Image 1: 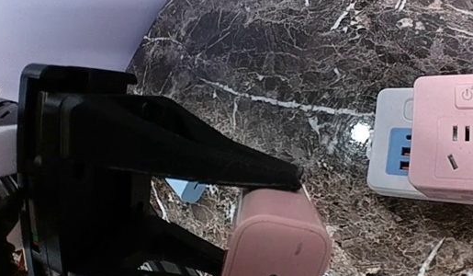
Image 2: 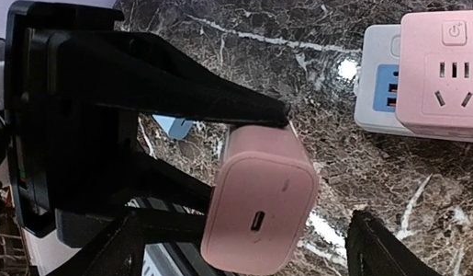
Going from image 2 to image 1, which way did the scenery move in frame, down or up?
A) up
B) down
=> B) down
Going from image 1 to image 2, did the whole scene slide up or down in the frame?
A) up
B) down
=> A) up
